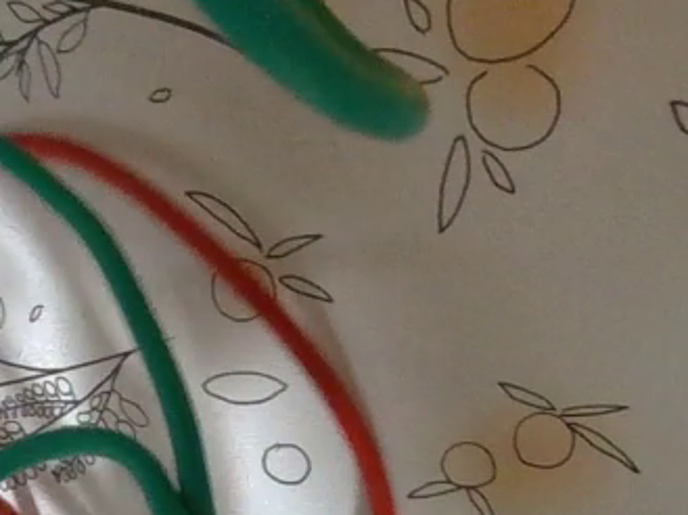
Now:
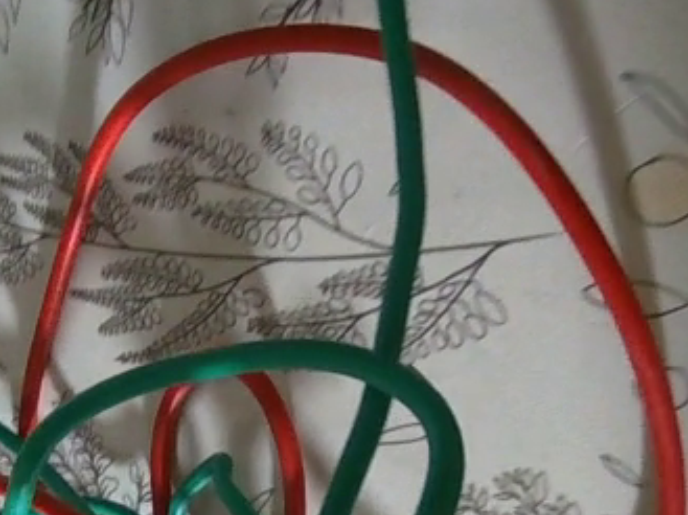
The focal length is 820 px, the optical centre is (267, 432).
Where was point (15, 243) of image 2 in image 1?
out of view
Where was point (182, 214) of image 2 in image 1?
out of view
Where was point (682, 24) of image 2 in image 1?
[220, 145]
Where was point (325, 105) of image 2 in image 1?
out of view
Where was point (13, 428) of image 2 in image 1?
out of view
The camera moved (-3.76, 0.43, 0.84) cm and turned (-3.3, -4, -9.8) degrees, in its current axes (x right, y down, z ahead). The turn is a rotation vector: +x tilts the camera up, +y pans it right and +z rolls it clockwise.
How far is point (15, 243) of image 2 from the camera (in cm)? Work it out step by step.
In image 1: out of view, so can't triangulate
Depth by eye ≈ 13.9 cm
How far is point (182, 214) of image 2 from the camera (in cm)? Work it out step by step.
In image 1: out of view, so can't triangulate
Depth by eye ≈ 12.2 cm
